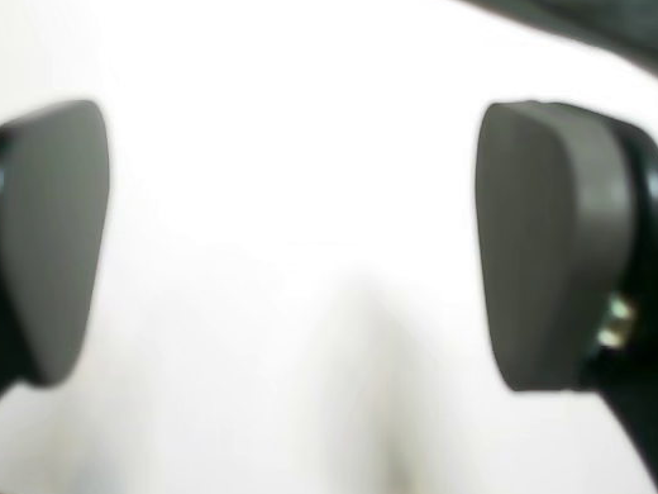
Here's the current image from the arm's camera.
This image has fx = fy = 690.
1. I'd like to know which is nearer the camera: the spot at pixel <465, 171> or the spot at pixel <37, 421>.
the spot at pixel <465, 171>
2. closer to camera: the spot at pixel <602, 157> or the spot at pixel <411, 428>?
the spot at pixel <602, 157>
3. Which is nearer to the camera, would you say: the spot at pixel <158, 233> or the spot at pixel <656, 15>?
the spot at pixel <656, 15>
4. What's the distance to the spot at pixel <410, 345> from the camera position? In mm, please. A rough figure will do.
187 millimeters
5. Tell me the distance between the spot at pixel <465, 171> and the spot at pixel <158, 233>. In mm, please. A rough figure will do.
87 millimeters
